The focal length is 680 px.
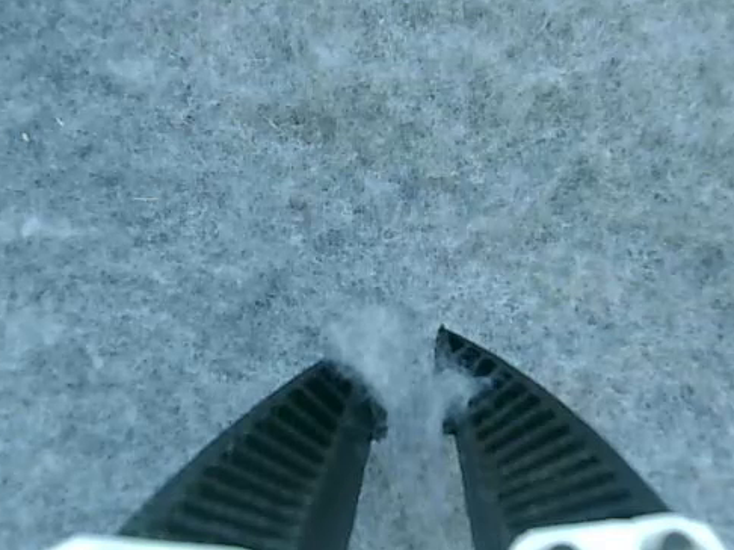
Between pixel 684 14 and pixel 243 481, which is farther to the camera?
pixel 684 14

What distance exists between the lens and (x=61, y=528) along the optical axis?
5.67 inches

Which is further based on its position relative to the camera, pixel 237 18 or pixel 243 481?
pixel 237 18

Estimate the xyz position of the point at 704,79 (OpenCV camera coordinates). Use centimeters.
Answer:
(6.5, -3.8, 12.7)

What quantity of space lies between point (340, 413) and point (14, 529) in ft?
0.26

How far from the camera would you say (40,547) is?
0.14 metres

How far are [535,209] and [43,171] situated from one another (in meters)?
0.10

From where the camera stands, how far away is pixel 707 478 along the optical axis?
4.89 inches

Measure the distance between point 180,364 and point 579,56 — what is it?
0.330 feet

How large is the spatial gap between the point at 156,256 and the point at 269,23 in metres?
0.05

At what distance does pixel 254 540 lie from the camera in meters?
0.08

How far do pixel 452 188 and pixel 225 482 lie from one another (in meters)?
0.07

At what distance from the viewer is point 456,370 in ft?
0.40

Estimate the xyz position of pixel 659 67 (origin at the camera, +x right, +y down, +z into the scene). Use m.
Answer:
(0.057, -0.040, 0.128)

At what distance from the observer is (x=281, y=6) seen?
14.0cm

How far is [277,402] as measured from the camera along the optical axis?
0.11m

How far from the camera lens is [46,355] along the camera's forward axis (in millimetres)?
146

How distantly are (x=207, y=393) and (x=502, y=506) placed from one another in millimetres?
72

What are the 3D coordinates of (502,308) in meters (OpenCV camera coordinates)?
(0.026, 0.007, 0.132)

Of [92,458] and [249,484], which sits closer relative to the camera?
[249,484]

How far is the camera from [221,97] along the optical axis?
142mm
